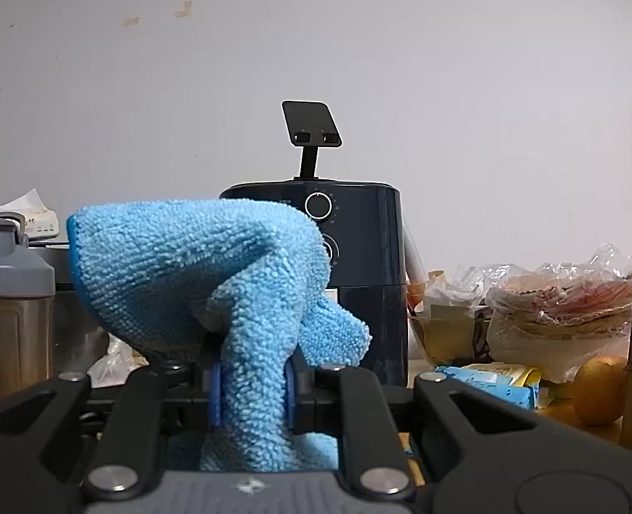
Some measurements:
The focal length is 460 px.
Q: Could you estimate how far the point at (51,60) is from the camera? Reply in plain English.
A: From where the picture was taken, the point at (51,60) is about 960 mm away.
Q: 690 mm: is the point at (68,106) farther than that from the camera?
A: Yes
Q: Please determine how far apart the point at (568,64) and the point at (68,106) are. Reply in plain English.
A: The estimated distance from the point at (68,106) to the point at (568,64) is 1353 mm.
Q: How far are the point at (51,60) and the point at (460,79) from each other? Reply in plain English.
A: From the point at (51,60) to the point at (460,79) it is 1039 mm.
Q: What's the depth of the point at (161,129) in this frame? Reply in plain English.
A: The point at (161,129) has a depth from the camera of 984 mm.
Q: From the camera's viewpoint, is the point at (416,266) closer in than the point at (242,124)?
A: Yes
